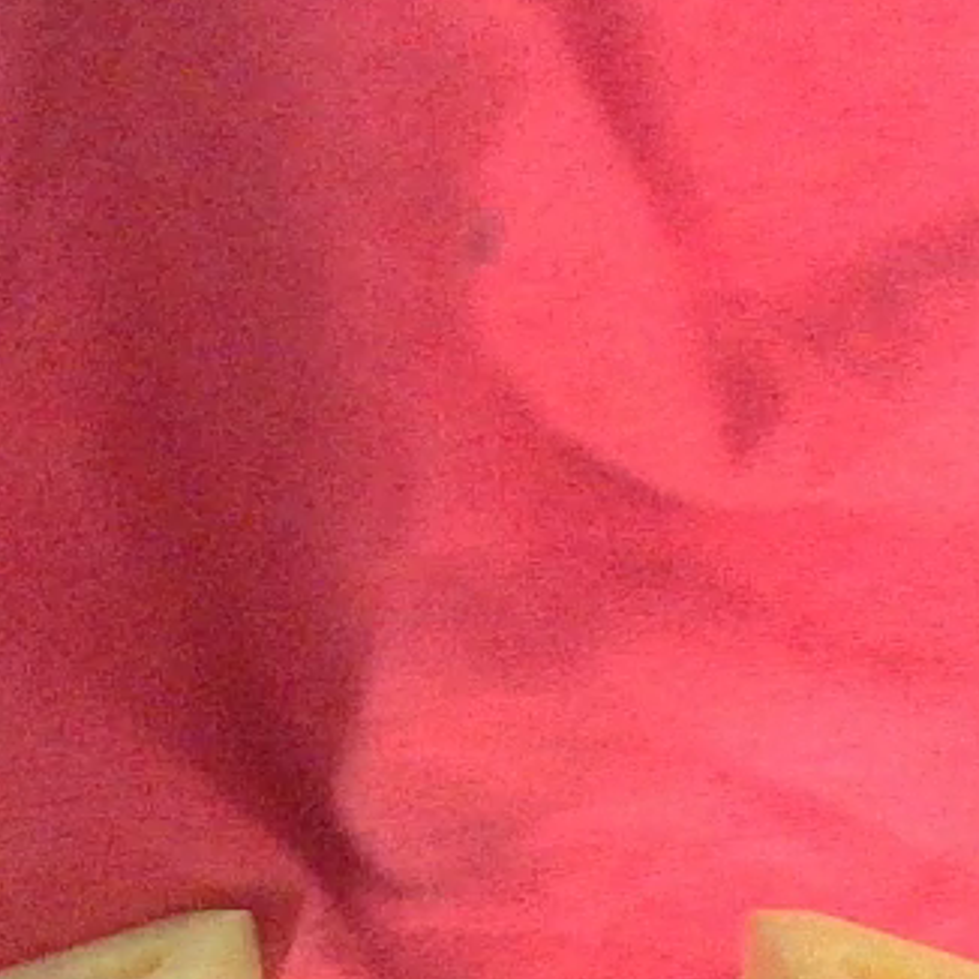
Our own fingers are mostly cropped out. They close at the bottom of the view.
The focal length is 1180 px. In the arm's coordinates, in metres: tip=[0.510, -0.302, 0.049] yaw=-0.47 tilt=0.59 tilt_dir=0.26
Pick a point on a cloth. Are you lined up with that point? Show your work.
Cloth: at (506, 397)
Where the gripper would land: (439, 923)
Error right in the picture ~ 0.006 m
Error up in the picture ~ 0.046 m
Picture right, in the arm's axes = (cos(yaw), sin(yaw)) = (cos(-0.47), sin(-0.47)) = (0.892, -0.453)
Picture up, in the arm's axes = (-sin(yaw), cos(yaw)) = (0.453, 0.892)
Move = error right * picture right + error up * picture up = 0.006 * (0.892, -0.453) + 0.046 * (0.453, 0.892) = (0.026, 0.038) m
Target = tip + move = (0.510, -0.302) + (0.026, 0.038) = (0.536, -0.264) m
Distance to move = sqrt(0.026**2 + 0.038**2) = 0.046 m
Lined up (within 0.02 m)? 0.046 >= 0.02, so no
